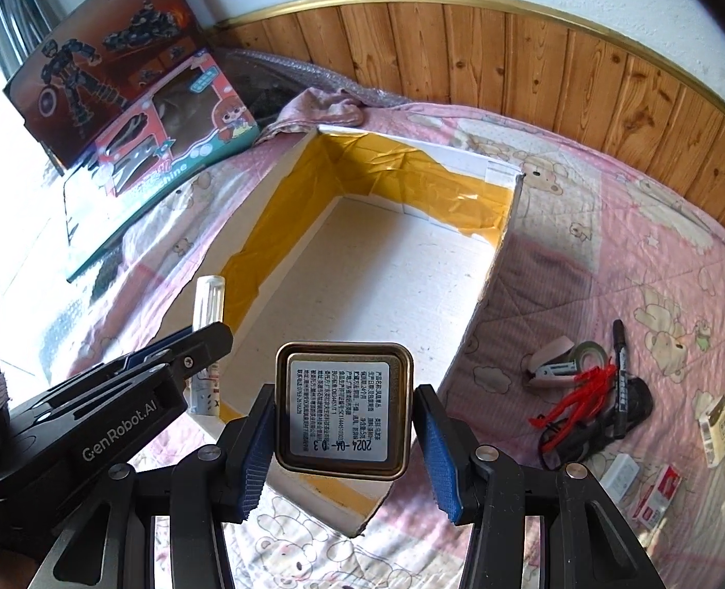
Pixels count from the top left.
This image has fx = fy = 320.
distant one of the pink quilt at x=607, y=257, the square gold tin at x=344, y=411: The pink quilt
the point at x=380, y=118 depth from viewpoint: 0.508 meters
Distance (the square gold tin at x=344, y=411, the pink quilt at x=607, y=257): 0.395 meters
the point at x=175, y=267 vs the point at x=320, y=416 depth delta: 0.333 meters
